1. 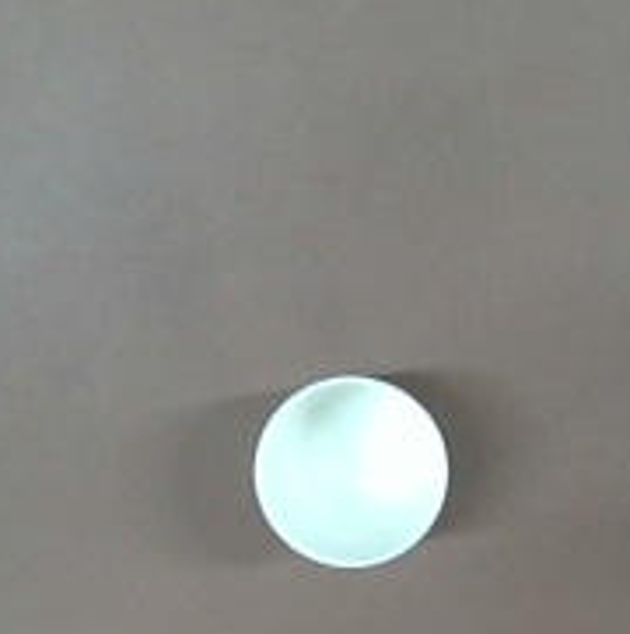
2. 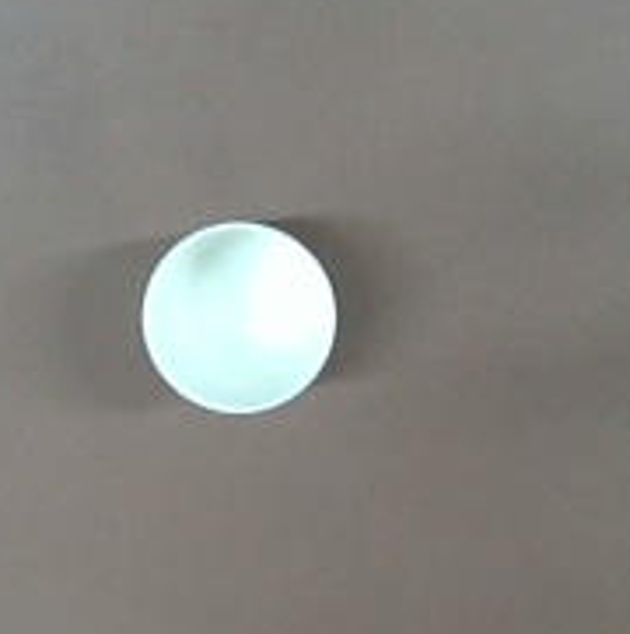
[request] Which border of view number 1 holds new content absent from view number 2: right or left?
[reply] Left.
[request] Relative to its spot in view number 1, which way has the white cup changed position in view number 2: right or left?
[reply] Left.
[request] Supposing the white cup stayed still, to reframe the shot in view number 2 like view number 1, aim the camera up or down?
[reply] Up.
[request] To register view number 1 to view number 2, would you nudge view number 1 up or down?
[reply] Up.
